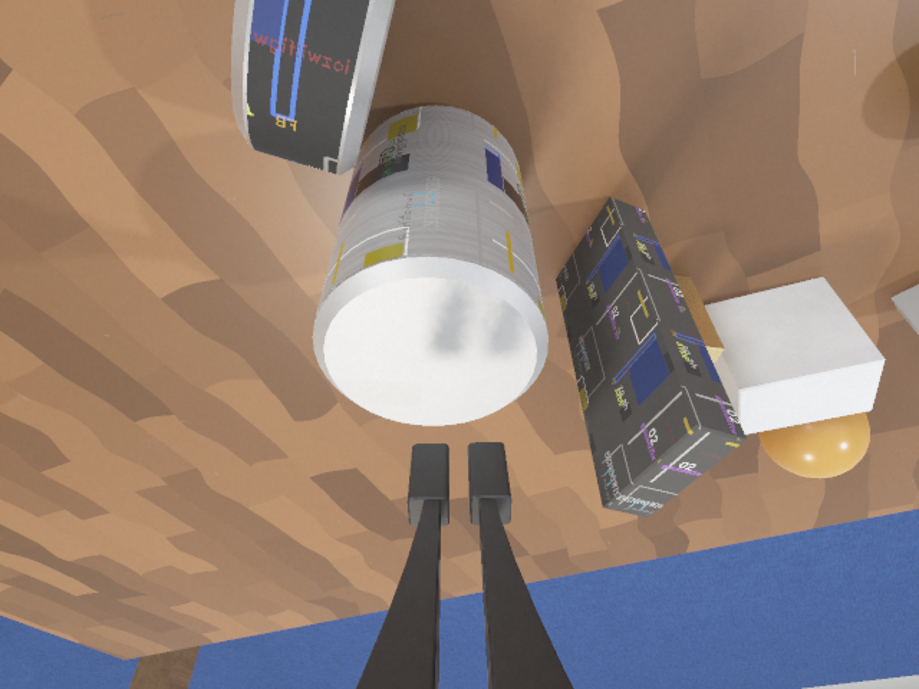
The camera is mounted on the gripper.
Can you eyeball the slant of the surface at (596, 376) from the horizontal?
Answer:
About 90°.
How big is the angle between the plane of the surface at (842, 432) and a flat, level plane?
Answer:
About 50°.
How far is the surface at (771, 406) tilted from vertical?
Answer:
About 90°.
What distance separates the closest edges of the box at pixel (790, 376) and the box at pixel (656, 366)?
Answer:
About 6.3 cm.
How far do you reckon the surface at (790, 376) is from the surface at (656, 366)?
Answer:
About 10.9 cm.
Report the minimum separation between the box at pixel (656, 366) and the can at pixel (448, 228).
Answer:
About 3.8 cm.
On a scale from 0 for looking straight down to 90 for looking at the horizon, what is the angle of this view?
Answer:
About 45°.
